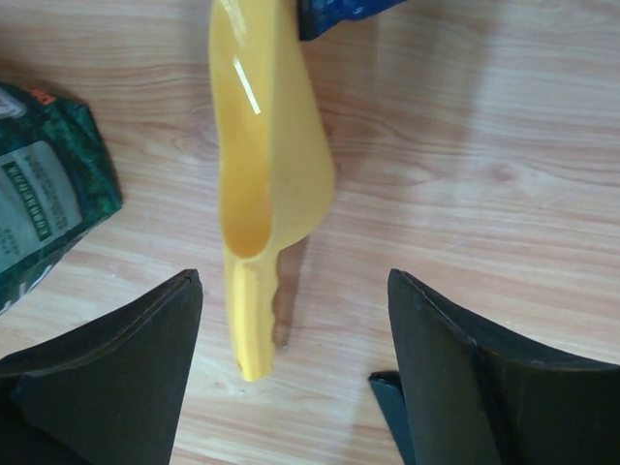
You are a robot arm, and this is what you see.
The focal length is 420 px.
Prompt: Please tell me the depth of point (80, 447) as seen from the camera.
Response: roughly 6.7 centimetres

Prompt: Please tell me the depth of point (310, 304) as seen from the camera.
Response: roughly 25.2 centimetres

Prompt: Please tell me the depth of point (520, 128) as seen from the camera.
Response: roughly 17.9 centimetres

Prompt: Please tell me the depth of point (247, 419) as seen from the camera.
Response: roughly 32.5 centimetres

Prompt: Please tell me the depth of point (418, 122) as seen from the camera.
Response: roughly 18.6 centimetres

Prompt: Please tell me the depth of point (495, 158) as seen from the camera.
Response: roughly 18.8 centimetres

